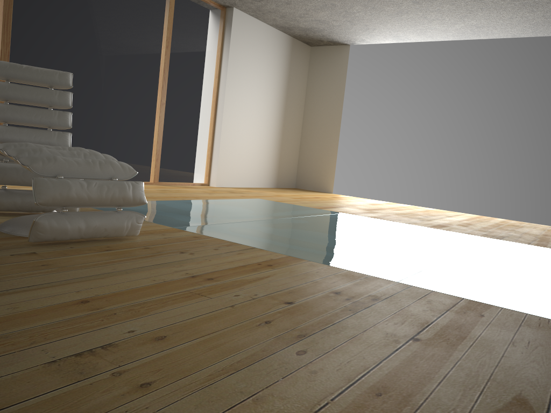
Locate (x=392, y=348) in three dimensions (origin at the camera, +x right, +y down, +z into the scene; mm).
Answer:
(331, 444, 1351)

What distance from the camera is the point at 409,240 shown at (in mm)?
3529

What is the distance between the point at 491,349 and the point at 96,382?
1.11 metres

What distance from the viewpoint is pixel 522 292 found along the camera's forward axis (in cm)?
223

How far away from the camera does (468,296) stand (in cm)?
204

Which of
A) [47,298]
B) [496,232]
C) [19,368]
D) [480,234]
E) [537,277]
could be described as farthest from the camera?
[496,232]

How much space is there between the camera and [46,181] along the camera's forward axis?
82.3 inches

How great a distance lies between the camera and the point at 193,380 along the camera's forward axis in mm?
1041

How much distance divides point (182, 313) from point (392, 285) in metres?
1.02

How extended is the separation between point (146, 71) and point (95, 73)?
68 cm

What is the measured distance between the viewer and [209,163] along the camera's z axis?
21.8 ft

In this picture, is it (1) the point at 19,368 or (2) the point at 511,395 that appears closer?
(1) the point at 19,368

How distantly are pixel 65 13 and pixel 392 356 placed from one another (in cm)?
467

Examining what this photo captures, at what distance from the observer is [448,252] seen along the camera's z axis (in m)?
3.16

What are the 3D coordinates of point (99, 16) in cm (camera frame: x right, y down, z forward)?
(-183, -183, 497)

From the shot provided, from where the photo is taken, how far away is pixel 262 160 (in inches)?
293

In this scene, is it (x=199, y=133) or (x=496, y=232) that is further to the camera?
(x=199, y=133)

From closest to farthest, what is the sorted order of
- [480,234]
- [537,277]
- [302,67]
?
1. [537,277]
2. [480,234]
3. [302,67]

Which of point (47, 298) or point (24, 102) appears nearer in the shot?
point (47, 298)

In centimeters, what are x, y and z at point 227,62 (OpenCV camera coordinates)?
(-66, -177, 650)

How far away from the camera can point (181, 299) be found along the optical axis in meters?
1.58

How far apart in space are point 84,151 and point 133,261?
3.06 ft

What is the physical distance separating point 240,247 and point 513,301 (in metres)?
1.33
